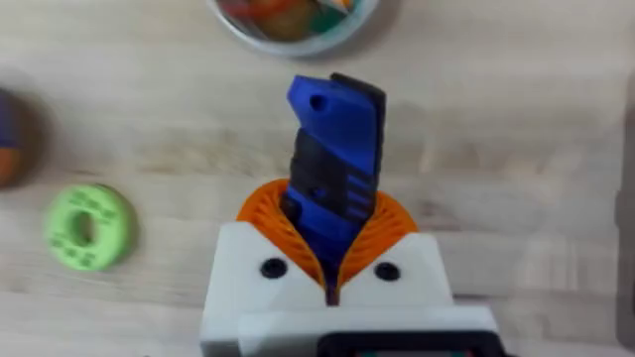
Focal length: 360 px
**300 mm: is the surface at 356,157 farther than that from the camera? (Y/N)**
N

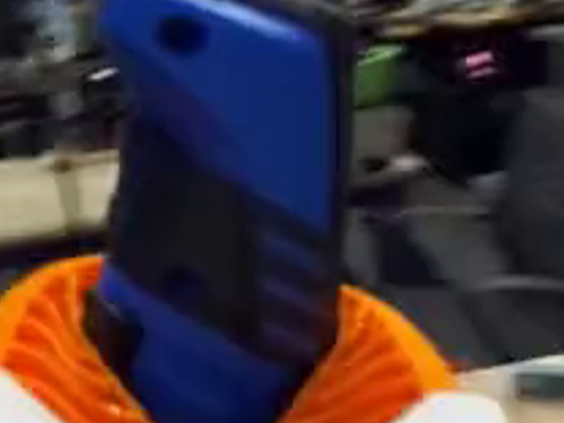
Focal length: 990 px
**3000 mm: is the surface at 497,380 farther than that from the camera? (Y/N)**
N

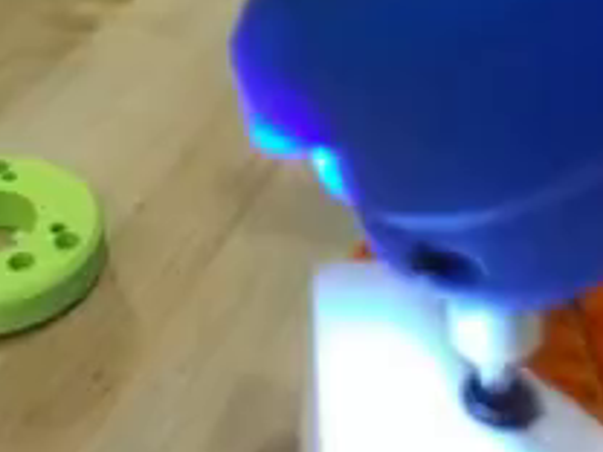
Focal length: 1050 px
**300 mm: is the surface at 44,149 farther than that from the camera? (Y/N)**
Y

